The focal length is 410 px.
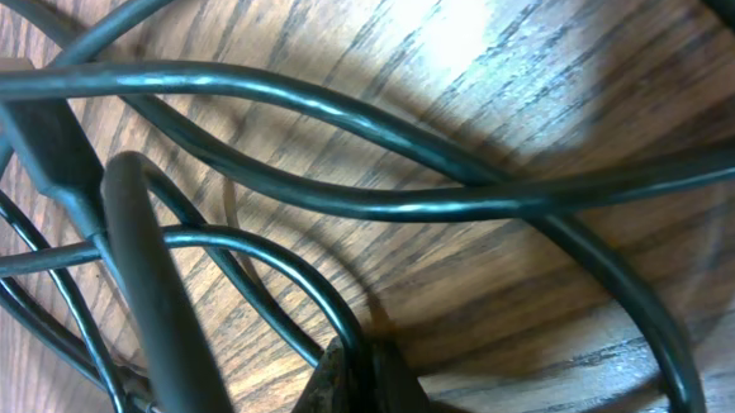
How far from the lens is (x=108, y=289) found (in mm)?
148

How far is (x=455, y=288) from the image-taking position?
8.0 centimetres

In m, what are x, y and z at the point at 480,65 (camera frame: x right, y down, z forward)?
(0.017, -0.022, 0.062)

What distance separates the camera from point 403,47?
0.067 metres

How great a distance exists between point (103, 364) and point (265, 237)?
103 mm

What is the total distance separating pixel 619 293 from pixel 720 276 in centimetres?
1.3

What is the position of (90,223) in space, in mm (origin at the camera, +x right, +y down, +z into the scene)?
(-60, 4, 89)

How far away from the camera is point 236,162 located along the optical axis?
80 mm

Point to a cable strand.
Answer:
(336, 316)

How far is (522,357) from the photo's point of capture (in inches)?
3.12

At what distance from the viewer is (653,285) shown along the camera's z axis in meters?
0.063

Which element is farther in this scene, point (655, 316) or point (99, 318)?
point (99, 318)

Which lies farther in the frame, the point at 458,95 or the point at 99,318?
the point at 99,318

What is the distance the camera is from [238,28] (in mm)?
80

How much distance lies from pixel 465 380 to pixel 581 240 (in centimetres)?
4.3

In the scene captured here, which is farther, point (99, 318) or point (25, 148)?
point (99, 318)

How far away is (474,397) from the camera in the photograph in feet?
0.292

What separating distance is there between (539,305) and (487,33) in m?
0.047
